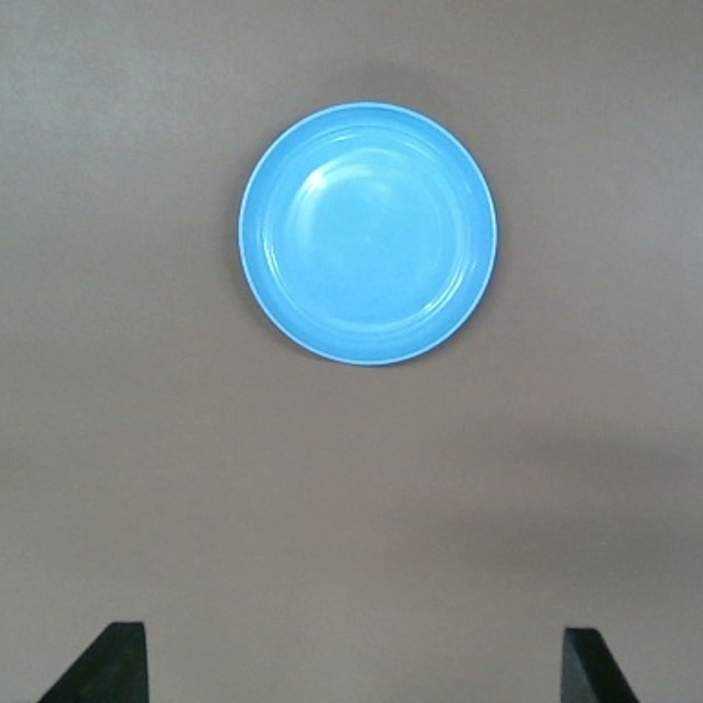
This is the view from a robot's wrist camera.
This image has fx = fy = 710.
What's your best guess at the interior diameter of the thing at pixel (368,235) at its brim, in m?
0.184
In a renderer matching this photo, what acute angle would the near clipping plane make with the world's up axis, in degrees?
81
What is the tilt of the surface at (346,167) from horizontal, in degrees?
2
